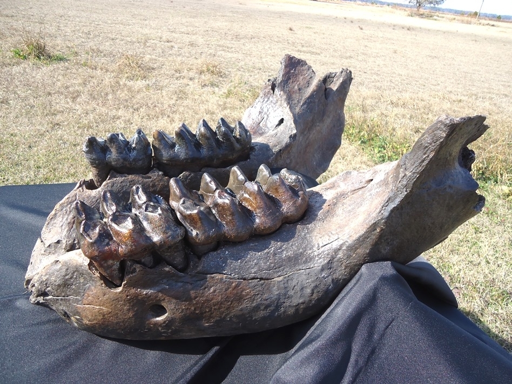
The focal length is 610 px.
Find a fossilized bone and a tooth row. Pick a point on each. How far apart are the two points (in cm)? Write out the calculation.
Fossilized bone: at (255, 261), depth: about 76.1 cm
Tooth row: at (187, 211), depth: about 73.4 cm
Gap in the image plane: about 10.3 cm
Depth gap = 76.1 - 73.4 = 2.7 cm
Distance = sqrt(gap in the image plane^2 + depth gap^2) = sqrt(10.3^2 + 2.7^2) = 10.6 cm
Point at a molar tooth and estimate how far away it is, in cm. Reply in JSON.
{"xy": [159, 226], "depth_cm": 71.9}
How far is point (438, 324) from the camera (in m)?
0.741
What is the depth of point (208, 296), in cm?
75.6
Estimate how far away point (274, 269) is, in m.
0.762
